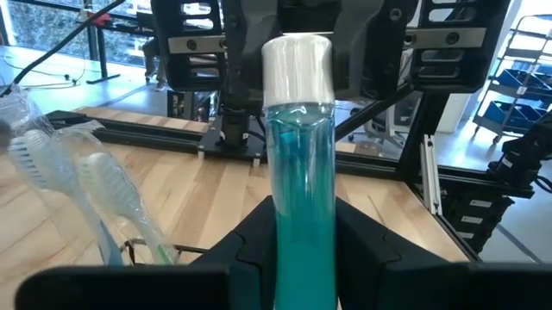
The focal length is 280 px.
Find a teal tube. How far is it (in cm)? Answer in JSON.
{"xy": [301, 155], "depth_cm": 8.0}
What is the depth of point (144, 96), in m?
3.378
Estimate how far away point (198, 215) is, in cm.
37.8
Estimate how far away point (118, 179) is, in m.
0.120
